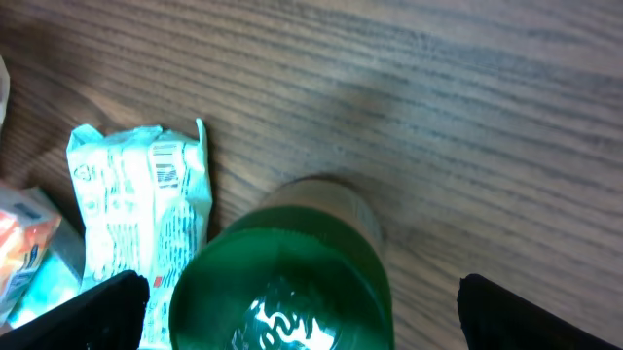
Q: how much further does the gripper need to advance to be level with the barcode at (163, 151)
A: 7.4 centimetres.
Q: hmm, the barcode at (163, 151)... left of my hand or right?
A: Left.
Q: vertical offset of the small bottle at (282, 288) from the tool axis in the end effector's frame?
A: Up 0.9 centimetres.
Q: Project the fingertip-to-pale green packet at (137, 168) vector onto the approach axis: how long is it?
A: 7.3 centimetres.
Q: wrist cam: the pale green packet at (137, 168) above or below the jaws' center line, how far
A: Up 0.7 centimetres.
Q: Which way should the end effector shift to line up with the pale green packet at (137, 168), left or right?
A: Left.
